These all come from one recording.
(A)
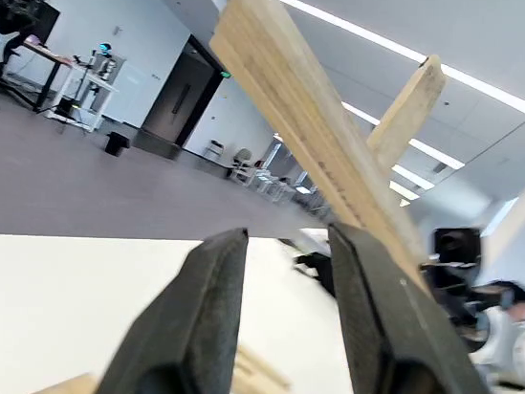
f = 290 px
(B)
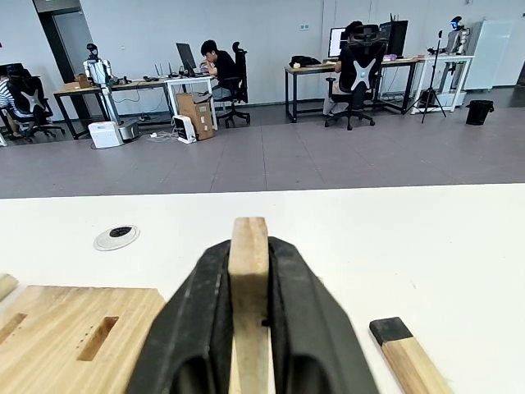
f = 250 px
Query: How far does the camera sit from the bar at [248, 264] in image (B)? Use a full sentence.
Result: Along the camera's viewing axis, the bar at [248, 264] in image (B) is 75 mm out.
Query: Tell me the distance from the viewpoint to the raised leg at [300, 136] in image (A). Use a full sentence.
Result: The camera sees the raised leg at [300, 136] in image (A) at a depth of 145 mm.
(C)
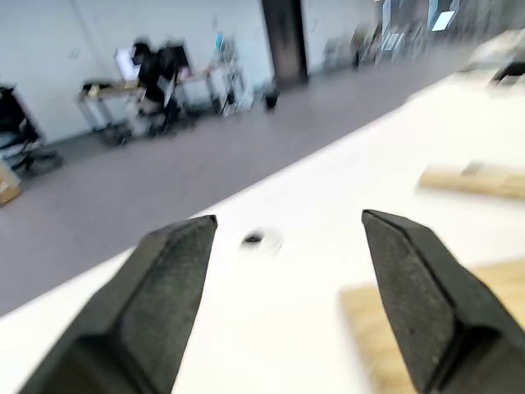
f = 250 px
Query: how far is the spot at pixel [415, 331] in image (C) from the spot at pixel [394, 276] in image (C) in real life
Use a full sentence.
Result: The 3D distance between the spot at pixel [394, 276] in image (C) and the spot at pixel [415, 331] in image (C) comes to 15 mm.
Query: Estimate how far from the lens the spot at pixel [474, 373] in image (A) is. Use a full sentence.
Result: The spot at pixel [474, 373] in image (A) appears at a camera distance of 45 mm.
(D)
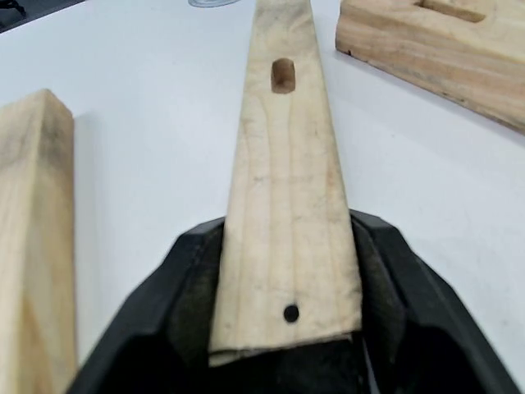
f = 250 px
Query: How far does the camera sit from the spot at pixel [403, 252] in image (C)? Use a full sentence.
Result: In camera coordinates, the spot at pixel [403, 252] in image (C) has a depth of 68 mm.
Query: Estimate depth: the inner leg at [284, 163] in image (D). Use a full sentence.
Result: The z-distance from the camera to the inner leg at [284, 163] in image (D) is 95 mm.
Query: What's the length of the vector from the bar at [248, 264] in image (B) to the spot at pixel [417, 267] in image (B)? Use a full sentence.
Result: The 3D distance between the bar at [248, 264] in image (B) and the spot at pixel [417, 267] in image (B) comes to 260 mm.
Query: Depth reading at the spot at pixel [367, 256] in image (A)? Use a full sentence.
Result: The spot at pixel [367, 256] in image (A) sits 68 mm from the camera.
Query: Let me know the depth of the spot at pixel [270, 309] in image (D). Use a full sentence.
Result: The spot at pixel [270, 309] in image (D) has a depth from the camera of 68 mm.
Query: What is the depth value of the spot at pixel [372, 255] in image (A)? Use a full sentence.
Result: The range from the camera to the spot at pixel [372, 255] in image (A) is 68 mm.
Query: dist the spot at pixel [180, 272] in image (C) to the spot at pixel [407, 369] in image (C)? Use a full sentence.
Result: Measured in 3D, the distance from the spot at pixel [180, 272] in image (C) to the spot at pixel [407, 369] in image (C) is 70 mm.
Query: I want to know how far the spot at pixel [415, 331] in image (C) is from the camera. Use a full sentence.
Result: The depth of the spot at pixel [415, 331] in image (C) is 65 mm.
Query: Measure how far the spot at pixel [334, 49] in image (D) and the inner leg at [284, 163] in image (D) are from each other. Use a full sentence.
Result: From the spot at pixel [334, 49] in image (D) to the inner leg at [284, 163] in image (D) it is 151 mm.
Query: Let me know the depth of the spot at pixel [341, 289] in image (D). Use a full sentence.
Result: The spot at pixel [341, 289] in image (D) is at a depth of 69 mm.
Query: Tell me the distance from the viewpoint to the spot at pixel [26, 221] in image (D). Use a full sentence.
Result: The spot at pixel [26, 221] in image (D) has a depth from the camera of 96 mm.
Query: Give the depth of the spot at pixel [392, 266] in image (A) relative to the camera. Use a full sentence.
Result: In camera coordinates, the spot at pixel [392, 266] in image (A) has a depth of 65 mm.
